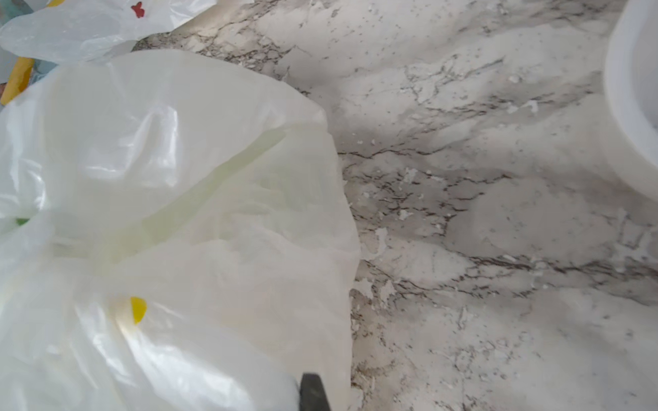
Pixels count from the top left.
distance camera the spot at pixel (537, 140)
Roughly 216 mm.
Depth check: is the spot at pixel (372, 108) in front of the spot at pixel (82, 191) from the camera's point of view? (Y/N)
N
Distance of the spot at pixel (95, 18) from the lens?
The spot at pixel (95, 18) sits about 318 mm away.
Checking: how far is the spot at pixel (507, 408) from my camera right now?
197 mm or so.
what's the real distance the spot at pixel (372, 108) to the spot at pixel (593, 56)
Approximately 127 mm.
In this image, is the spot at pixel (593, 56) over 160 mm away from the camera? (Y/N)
Y
